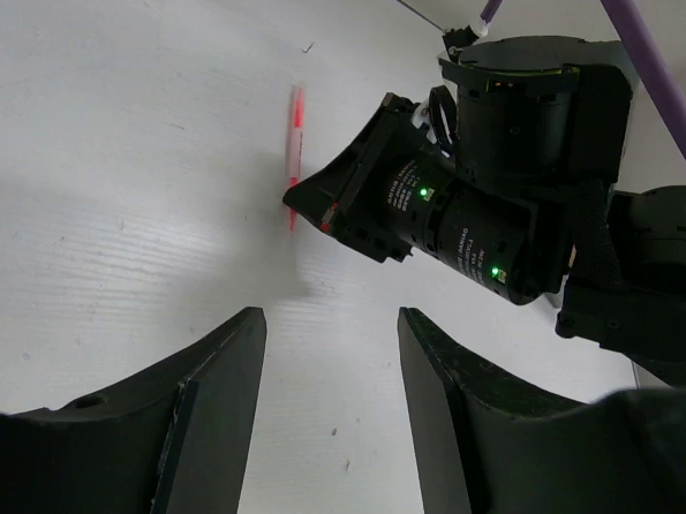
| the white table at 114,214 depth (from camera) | 11.2 inches |
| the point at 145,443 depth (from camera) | 2.5 inches |
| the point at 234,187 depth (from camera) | 13.4 inches |
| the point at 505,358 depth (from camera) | 19.2 inches |
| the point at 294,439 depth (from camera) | 12.4 inches |
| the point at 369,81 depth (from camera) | 18.7 inches |
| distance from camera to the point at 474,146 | 7.7 inches |
